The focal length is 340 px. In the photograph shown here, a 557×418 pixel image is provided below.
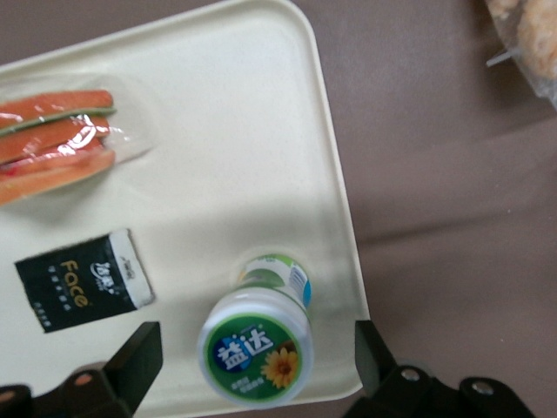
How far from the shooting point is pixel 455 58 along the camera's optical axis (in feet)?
0.654

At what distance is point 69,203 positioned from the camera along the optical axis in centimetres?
23.8

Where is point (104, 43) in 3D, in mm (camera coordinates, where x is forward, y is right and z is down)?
(215, -115, -107)

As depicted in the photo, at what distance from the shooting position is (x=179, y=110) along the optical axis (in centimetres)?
22.0

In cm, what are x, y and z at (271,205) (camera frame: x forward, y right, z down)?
(22.5, -0.8, -0.2)

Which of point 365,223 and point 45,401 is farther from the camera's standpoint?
point 365,223

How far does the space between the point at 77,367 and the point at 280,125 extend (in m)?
0.243

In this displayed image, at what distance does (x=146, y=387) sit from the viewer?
124 millimetres

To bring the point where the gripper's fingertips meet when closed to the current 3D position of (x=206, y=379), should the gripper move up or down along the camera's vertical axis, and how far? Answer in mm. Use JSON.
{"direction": "down", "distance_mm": 26}

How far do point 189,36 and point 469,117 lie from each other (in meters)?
0.183

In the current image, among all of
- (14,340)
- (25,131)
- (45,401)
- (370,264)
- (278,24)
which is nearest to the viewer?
(45,401)

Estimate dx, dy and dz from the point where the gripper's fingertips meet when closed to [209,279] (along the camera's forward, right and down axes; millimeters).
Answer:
(83, -42, -4)

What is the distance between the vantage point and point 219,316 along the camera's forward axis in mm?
149

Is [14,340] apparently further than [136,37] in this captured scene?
Yes

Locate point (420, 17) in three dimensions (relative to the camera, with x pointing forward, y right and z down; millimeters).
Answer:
(198, 83, -114)

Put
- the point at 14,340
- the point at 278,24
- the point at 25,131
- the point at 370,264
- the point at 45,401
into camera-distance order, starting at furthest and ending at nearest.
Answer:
the point at 14,340, the point at 370,264, the point at 278,24, the point at 25,131, the point at 45,401

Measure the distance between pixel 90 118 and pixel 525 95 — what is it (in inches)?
10.50

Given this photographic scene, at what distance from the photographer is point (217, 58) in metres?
0.212

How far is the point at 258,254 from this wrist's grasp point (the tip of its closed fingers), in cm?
8.0

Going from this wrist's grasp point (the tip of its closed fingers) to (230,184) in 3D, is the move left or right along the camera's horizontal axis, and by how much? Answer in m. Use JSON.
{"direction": "left", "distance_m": 0.025}

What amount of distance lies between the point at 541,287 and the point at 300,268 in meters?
0.158

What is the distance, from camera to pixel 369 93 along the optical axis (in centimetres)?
20.9

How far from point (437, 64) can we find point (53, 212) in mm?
277

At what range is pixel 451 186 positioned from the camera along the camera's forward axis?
0.699ft

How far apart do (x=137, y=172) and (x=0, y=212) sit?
0.369ft

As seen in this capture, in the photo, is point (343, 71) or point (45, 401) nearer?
point (45, 401)

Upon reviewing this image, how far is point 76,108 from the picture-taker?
19.7 cm
